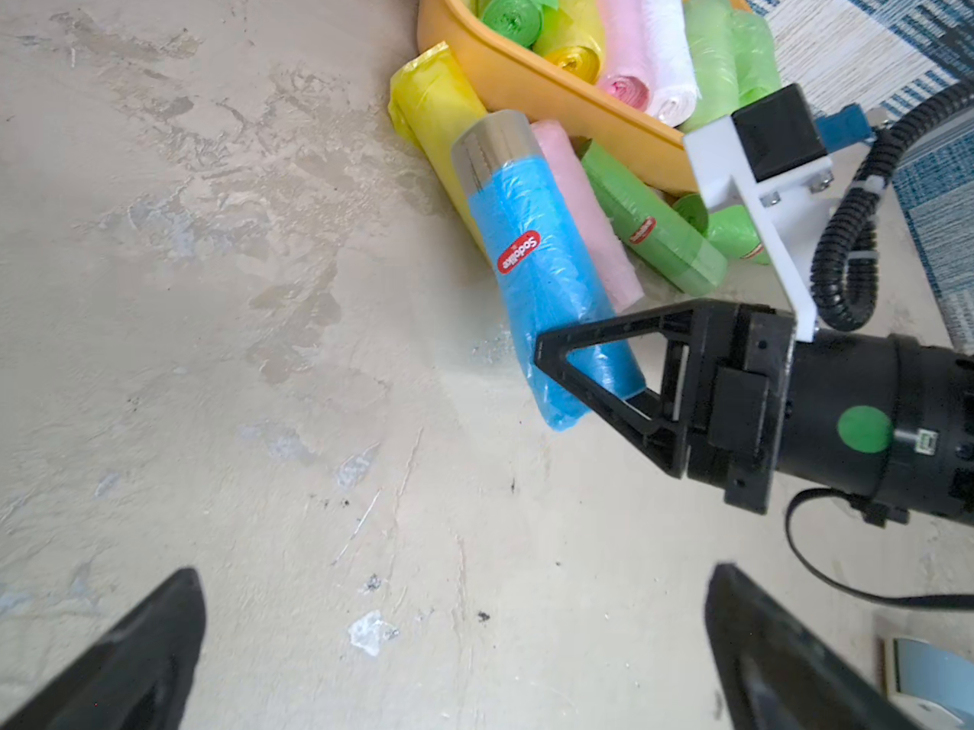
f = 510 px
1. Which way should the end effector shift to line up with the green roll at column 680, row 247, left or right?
Right for the green roll at column 680, row 247.
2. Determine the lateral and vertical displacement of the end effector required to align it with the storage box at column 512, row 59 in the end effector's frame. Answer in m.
Move 0.035 meters right and 0.066 meters up.
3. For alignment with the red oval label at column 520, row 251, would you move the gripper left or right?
Going by the photo, right.
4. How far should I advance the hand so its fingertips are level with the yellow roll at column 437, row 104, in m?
It's 0.279 meters.
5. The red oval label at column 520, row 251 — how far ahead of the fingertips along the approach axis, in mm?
176 millimeters from the fingertips.
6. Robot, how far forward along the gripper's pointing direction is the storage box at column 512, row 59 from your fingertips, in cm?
I'd say 29.7 centimeters.
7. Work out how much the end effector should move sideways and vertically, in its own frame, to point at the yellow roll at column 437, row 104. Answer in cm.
It's 1.3 centimeters left and 4.3 centimeters up.
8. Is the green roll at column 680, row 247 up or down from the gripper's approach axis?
Move the gripper down.
